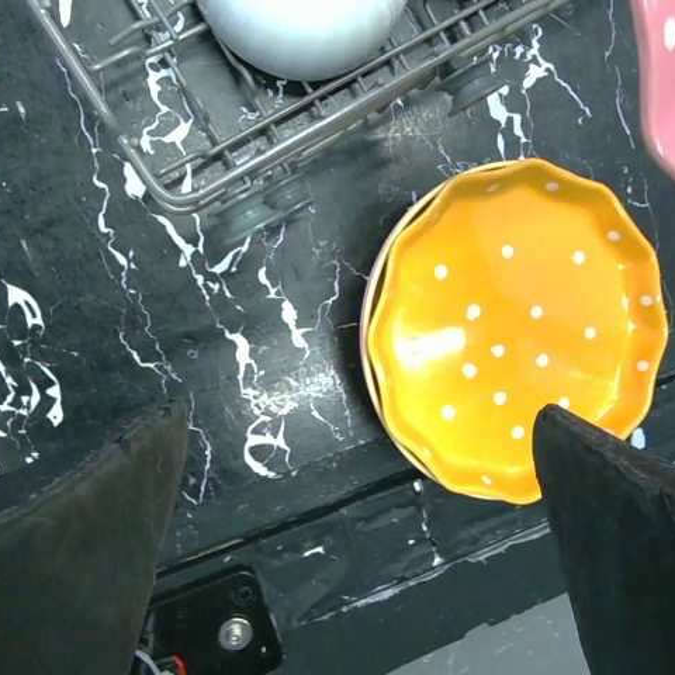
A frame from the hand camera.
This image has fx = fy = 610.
Operator: Determine whether a 23 cm forward translation of the gripper moves the fingertips beyond the point level with the orange plate at (516, 322).
[A] No
[B] Yes
Robot: B
Operator: Name the horizontal side of the orange plate at (516, 322), as seen in the picture, where the gripper is.
[A] left
[B] right
Robot: A
